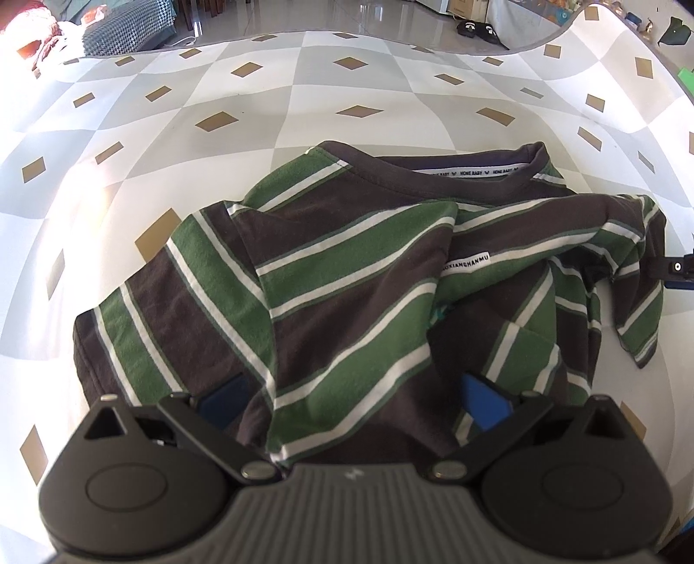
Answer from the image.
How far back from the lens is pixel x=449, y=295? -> 7.3 in
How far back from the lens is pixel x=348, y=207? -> 8.9 in
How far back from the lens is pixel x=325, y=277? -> 7.9 in
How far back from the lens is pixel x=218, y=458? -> 2.5 in
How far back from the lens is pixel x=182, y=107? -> 14.5 in
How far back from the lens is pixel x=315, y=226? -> 8.6 in
